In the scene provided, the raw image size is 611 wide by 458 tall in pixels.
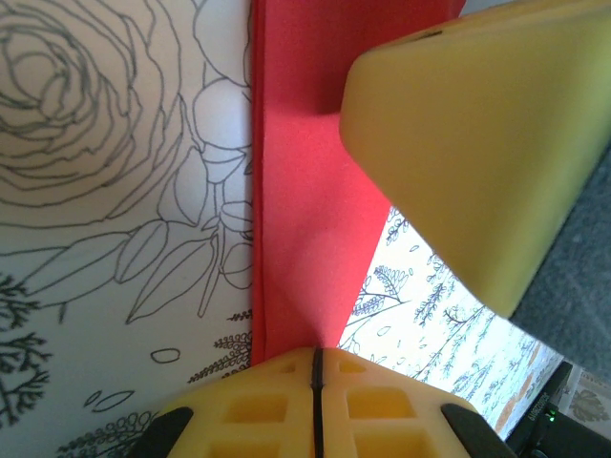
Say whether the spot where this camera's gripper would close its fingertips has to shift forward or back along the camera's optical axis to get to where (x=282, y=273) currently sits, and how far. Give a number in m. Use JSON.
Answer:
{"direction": "back", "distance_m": 0.017}

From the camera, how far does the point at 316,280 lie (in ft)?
0.274

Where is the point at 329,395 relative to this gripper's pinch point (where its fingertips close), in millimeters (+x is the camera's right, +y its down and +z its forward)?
(2, -5, -27)

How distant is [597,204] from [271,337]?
0.205ft

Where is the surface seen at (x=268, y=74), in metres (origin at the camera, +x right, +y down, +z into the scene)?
(-0.006, -0.025, 0.060)

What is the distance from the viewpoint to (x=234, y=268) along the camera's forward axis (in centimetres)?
6.9

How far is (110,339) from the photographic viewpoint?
0.057m

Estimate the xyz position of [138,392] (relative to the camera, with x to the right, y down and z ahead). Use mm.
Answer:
(-29, 28, 64)

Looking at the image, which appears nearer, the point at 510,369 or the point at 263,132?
the point at 263,132

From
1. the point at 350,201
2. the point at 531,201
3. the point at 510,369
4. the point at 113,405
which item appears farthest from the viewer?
the point at 510,369

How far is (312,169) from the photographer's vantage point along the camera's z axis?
72 millimetres

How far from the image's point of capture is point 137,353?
6.1 cm

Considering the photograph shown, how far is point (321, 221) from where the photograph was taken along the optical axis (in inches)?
3.10

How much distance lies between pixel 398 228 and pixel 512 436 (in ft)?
1.183

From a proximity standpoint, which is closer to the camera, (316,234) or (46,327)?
(46,327)

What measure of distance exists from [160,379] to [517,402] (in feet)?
1.144

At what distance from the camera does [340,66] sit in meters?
0.068

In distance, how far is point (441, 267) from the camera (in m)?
0.131

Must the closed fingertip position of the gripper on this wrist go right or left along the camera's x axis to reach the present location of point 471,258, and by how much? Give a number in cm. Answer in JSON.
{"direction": "right", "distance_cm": 1.9}

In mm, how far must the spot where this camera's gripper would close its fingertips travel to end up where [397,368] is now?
51

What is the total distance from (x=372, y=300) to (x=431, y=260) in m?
0.030

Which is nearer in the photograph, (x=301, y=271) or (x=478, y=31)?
(x=478, y=31)

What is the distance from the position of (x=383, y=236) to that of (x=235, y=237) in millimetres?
46

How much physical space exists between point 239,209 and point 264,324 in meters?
0.027

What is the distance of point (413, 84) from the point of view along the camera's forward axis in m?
0.050

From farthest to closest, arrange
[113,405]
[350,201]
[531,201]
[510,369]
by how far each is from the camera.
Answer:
[510,369] > [350,201] > [113,405] > [531,201]

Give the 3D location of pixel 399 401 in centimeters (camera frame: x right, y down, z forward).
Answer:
(1.7, 3.2, 6.8)
